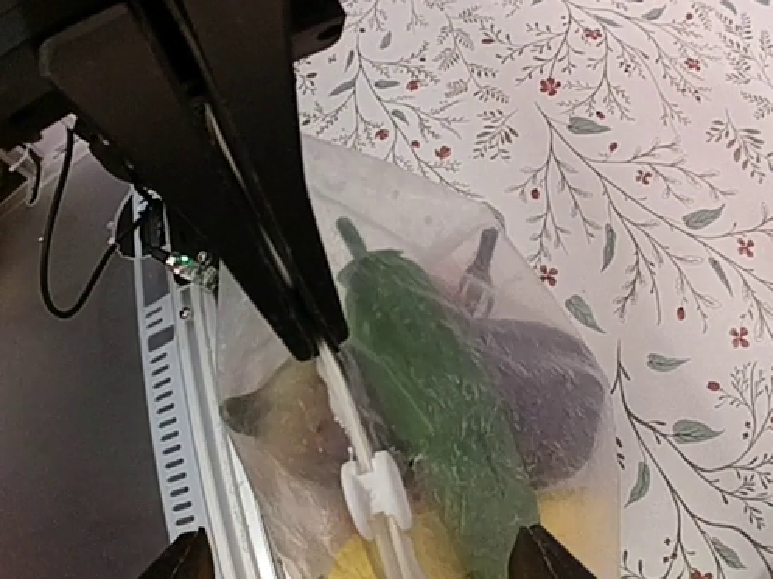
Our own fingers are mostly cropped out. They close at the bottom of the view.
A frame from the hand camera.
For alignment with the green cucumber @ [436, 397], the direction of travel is right.
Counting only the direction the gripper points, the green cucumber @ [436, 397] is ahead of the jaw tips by 1.8 in.
